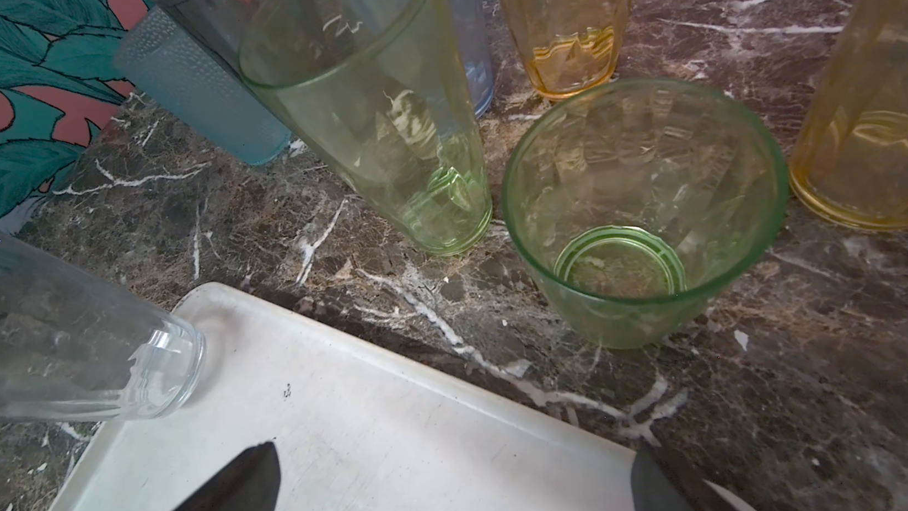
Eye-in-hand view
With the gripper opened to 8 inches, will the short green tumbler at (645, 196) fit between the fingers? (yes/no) Yes.
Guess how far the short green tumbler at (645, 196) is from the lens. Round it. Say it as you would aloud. Seven inches.
